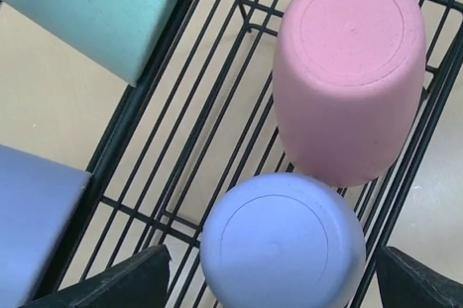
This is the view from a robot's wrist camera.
gripper lateral delta to the large pink cup (inches; use signs: + is left) ... -1.1
forward gap from the fingertips along the gripper's axis to the large pink cup (inches) ... 1.9
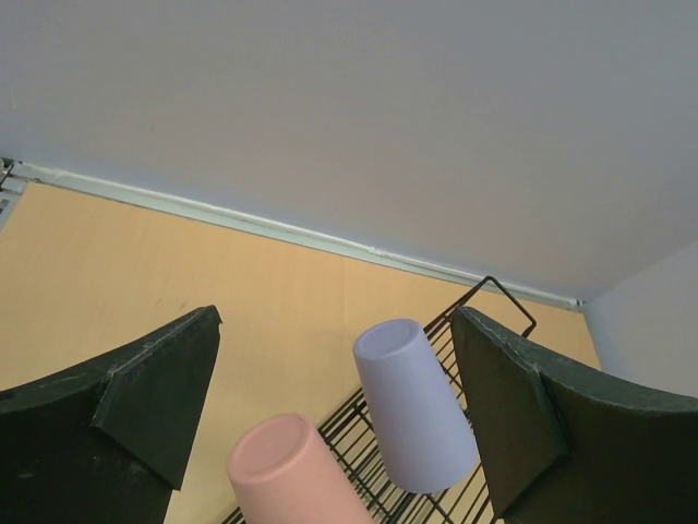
gripper lateral delta to the large pink cup near (287, 479) (inches; positive means left) ... 1.3
